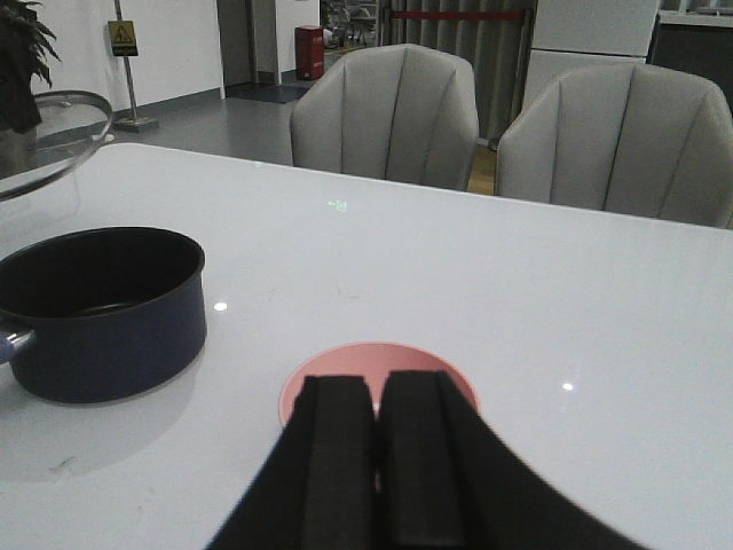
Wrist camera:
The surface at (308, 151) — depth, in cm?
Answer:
134.5 cm
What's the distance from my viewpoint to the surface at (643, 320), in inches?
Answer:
22.7 in
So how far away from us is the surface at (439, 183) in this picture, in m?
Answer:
1.281 m
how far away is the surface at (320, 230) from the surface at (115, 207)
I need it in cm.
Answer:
31.2 cm
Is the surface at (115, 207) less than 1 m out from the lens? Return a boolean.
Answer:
true
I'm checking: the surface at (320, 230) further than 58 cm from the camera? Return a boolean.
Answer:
true
